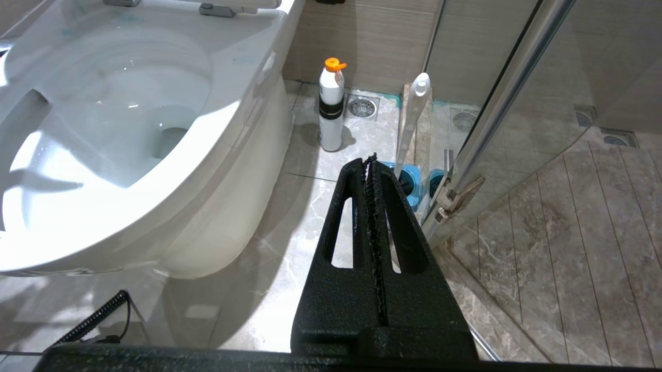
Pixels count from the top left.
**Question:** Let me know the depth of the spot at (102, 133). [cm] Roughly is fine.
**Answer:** 58 centimetres

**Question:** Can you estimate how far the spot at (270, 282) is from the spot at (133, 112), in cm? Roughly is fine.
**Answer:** 44 centimetres

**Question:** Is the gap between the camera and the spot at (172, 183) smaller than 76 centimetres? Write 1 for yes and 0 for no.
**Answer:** 1

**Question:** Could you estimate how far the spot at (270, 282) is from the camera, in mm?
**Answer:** 736 millimetres

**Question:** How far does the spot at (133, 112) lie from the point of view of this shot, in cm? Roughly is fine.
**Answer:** 62 centimetres

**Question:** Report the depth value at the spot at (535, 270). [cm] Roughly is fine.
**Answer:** 74 centimetres

